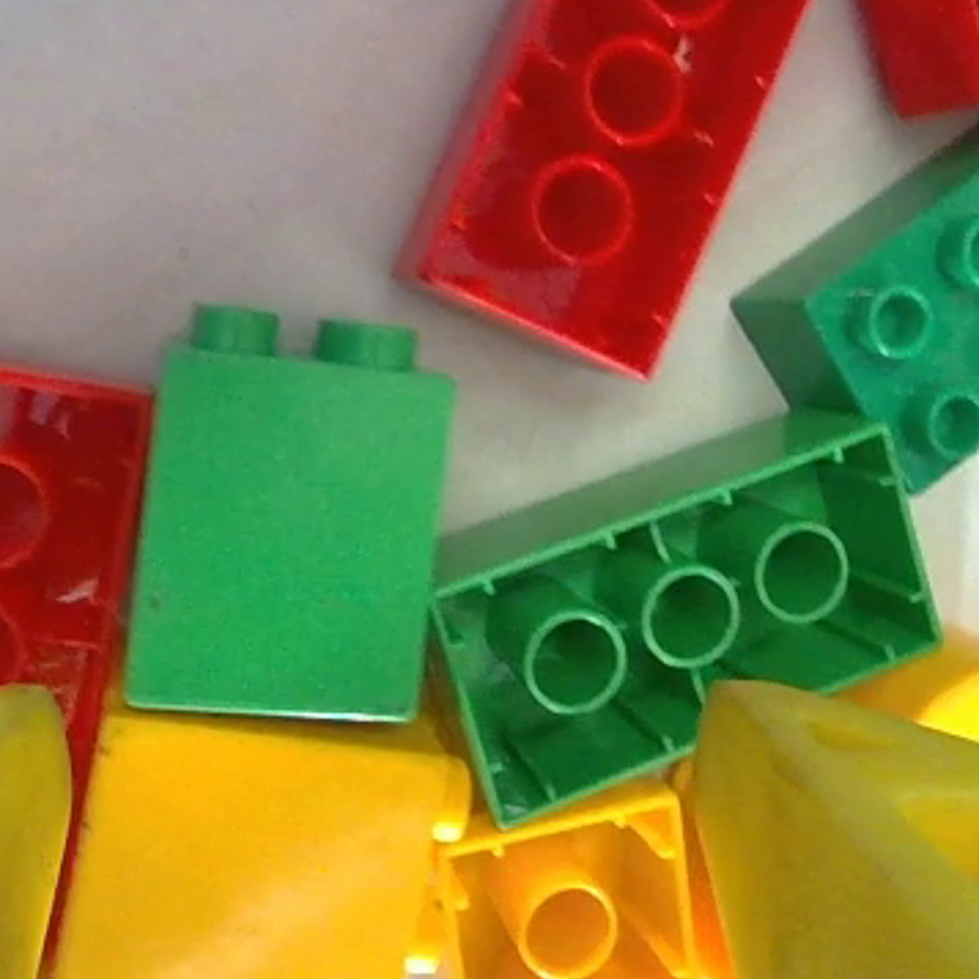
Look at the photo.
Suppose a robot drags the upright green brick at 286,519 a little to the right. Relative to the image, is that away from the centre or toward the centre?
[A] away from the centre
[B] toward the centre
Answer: B
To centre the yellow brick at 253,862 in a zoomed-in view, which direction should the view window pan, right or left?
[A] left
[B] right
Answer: A
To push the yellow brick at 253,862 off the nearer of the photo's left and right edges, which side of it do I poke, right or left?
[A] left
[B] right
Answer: B
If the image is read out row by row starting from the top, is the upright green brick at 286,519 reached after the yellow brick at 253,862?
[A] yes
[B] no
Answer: B
